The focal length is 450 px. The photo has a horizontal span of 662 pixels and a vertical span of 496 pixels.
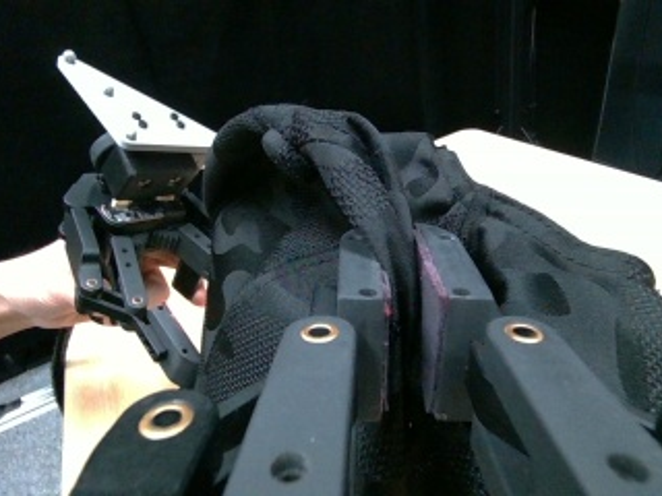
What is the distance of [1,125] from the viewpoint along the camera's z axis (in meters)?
0.944

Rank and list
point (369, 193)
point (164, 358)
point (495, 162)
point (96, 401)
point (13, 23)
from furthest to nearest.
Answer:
1. point (13, 23)
2. point (495, 162)
3. point (96, 401)
4. point (164, 358)
5. point (369, 193)

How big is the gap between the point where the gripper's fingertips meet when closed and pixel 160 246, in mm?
204

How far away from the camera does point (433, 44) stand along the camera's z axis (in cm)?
114.8

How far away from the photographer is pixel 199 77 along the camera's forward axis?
100.4 cm

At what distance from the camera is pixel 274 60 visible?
1.029 m

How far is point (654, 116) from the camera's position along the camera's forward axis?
4.641 feet

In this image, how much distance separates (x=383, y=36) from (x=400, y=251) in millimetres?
1085

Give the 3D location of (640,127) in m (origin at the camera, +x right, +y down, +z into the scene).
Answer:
(1.052, -0.412, 1.455)

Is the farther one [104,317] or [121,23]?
[121,23]

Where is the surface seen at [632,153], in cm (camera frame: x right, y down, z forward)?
(105.9, -33.1, 150.8)

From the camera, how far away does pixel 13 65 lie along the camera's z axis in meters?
0.911

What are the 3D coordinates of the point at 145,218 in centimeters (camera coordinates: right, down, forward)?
(-10.7, -1.7, 26.7)

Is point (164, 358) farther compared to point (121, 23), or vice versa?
point (121, 23)

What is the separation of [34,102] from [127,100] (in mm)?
880

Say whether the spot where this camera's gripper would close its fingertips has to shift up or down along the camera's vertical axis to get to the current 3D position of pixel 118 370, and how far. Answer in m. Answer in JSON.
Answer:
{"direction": "down", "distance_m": 0.101}

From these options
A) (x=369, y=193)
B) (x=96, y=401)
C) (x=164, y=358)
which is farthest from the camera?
(x=96, y=401)

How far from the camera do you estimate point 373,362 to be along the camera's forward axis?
7.9cm

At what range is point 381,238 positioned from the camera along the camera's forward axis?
0.312ft

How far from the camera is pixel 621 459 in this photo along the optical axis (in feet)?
0.150

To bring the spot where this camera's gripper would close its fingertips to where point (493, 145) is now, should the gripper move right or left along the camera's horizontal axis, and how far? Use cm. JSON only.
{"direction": "right", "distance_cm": 21.4}

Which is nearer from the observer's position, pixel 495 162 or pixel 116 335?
pixel 116 335

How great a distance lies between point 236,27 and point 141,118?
0.843 m

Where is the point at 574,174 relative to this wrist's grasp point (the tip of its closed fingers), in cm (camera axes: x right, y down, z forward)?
(26.9, -9.3, 39.7)

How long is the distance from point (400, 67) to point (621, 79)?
2.904ft

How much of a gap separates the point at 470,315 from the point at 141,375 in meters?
0.379

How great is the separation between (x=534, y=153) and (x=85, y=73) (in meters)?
0.517
